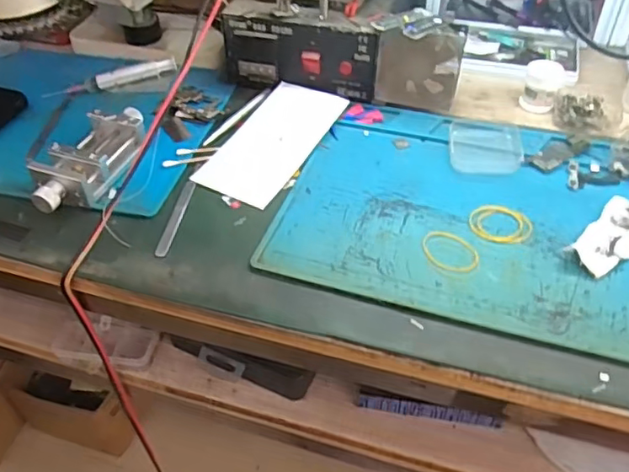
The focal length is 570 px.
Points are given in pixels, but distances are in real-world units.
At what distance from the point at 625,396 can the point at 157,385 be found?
1.293 ft

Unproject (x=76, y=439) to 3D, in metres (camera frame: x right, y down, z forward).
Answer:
(-0.460, 0.392, 1.088)

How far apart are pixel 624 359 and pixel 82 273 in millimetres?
396

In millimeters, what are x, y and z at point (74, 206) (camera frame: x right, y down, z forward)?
(-208, -26, 488)

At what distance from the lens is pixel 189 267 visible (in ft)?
1.460

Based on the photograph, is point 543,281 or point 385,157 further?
point 385,157

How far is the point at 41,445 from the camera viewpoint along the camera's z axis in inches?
42.61

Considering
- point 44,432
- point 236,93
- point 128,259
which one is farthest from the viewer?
point 44,432

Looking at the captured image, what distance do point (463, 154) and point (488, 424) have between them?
240 mm

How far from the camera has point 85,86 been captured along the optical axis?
614 millimetres

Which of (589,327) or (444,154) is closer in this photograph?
(589,327)

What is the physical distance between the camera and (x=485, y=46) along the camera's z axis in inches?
26.91

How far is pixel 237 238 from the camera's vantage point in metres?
0.463

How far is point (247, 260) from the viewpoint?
1.470 ft

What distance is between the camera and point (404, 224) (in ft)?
1.547

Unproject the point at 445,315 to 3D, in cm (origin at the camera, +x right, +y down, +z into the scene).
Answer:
(9.3, 5.7, 40.8)

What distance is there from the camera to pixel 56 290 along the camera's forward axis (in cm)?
45.1

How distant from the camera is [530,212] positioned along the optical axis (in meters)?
0.478

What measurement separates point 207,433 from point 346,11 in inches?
34.15

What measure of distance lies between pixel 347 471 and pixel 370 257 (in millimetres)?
777

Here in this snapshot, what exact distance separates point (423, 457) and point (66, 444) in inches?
33.47

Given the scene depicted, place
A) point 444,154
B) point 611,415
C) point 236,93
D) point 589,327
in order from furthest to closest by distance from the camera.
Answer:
1. point 236,93
2. point 444,154
3. point 589,327
4. point 611,415

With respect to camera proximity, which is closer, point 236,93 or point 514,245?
point 514,245
